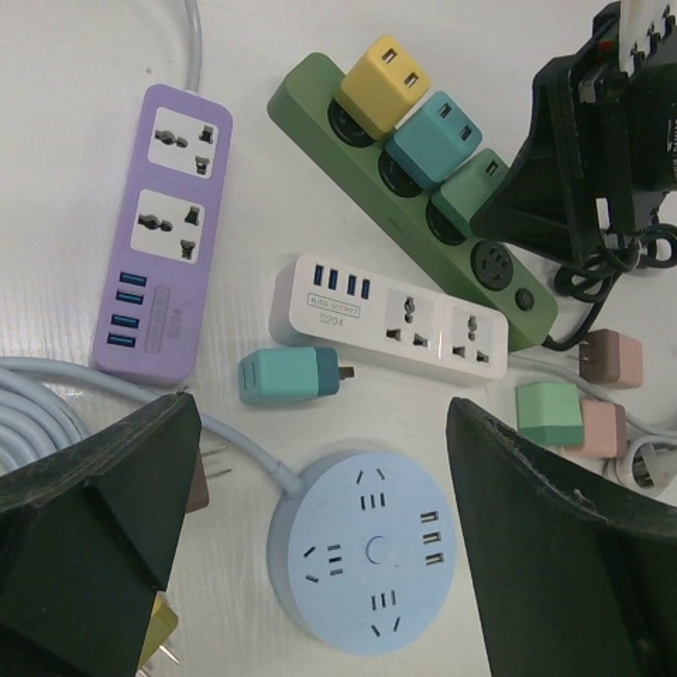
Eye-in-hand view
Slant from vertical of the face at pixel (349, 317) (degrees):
89
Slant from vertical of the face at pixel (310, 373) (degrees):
88
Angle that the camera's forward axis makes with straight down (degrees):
29
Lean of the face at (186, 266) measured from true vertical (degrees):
88
